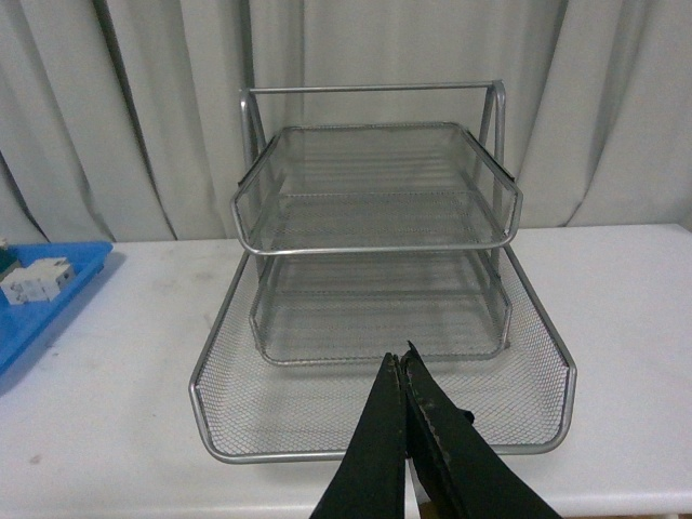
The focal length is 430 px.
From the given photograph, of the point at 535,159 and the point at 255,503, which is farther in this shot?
the point at 535,159

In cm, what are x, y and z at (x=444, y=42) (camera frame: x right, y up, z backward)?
(12.9, 29.1, -56.1)

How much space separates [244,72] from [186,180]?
0.181m

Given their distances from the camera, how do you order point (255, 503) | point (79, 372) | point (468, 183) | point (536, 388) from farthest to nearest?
point (468, 183) > point (79, 372) > point (255, 503) > point (536, 388)

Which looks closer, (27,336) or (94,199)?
(27,336)

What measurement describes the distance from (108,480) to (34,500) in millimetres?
56

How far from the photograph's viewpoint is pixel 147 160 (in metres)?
0.633

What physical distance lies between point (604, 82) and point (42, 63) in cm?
74.8

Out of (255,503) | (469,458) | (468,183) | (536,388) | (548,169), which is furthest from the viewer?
(548,169)

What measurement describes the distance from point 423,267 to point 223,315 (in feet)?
1.182

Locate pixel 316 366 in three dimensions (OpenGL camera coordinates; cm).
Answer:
(-3.2, -10.8, -45.9)

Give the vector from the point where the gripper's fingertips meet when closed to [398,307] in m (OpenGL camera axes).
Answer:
(0.058, -0.032, -0.445)

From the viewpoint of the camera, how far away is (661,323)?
1.694ft

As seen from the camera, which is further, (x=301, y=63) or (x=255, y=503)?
(x=301, y=63)

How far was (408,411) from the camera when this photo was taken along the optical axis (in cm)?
7.9

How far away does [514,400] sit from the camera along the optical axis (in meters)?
0.285

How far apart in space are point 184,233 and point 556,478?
1.981 feet

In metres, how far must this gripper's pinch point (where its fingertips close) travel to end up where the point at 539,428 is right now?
0.213

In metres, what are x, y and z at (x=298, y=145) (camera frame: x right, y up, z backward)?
(-0.070, 0.177, -0.638)

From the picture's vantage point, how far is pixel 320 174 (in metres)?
0.666

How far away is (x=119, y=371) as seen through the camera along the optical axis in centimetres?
47.2

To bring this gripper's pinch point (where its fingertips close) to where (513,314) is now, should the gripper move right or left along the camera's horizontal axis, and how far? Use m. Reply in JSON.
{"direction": "right", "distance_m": 0.135}

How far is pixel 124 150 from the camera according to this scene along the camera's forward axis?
0.611 metres

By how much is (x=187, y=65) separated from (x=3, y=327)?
16.17 inches

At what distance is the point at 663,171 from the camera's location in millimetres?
637

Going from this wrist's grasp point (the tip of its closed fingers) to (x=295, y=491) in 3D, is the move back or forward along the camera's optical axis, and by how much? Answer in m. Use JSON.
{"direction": "forward", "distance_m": 0.246}

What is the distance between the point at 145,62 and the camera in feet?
1.802
